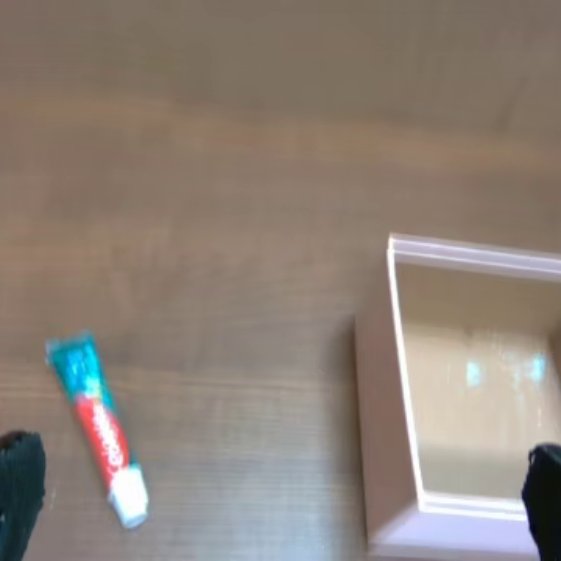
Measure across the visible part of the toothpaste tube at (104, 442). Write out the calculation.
True size ~ 14.5 cm
Opposite edges: (67, 340), (135, 526)
Size in the image = sqrt((135 - 67)**2 + (526 - 340)**2) = 198 px
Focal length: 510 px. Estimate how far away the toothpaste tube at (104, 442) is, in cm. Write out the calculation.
Distance = focal length * true size / size in the image = 510 * 14.5 / 198 = 37.3 cm
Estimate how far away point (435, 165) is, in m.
0.609
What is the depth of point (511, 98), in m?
0.634
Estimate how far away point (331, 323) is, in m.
0.443
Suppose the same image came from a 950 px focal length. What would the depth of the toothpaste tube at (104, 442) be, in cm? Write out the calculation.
Distance = focal length * true size / size in the image = 950 * 14.5 / 198 = 69.6 cm
